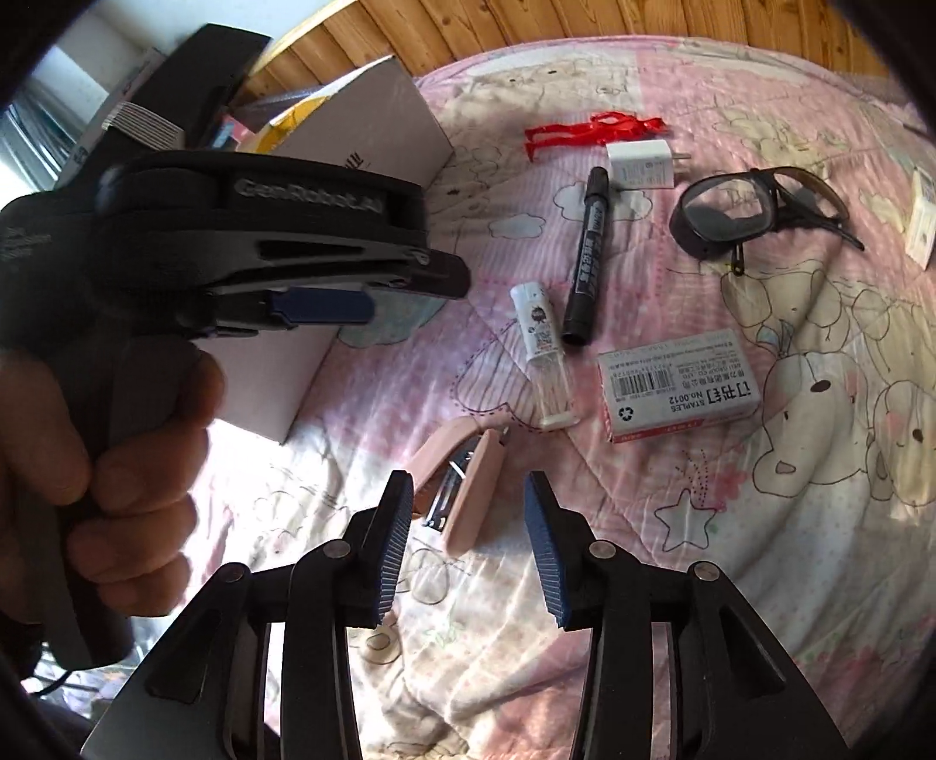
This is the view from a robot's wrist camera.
Q: If only the left half of the picture were blacked out, would the white charger at (642,165) be mostly blacked out too?
A: yes
B: no
A: B: no
Q: If this photo were flipped left to right, would the white charger at (642,165) appear to the left or right of the pink stapler at (456,465)?
A: right
B: left
A: B: left
